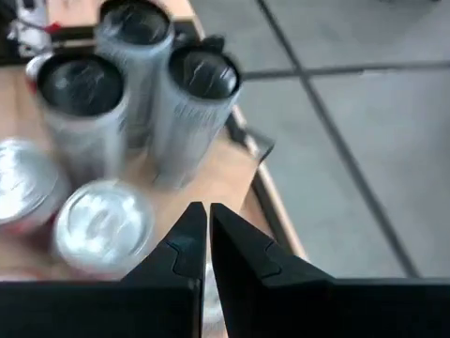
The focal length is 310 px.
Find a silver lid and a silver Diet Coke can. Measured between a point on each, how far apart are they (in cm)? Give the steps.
Silver lid: at (8, 177), depth ≈ 18.2 cm
Silver Diet Coke can: at (77, 84), depth ≈ 18.3 cm
Gap in the image plane ≈ 7.0 cm
Depth gap = 18.3 - 18.2 = 0.1 cm
Straight-line distance = √(gap in the image plane² + depth gap²) = √(7.0² + 0.1²) = 7.0 cm
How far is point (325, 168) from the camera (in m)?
1.58
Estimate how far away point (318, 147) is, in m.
1.63
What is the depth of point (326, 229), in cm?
141.6
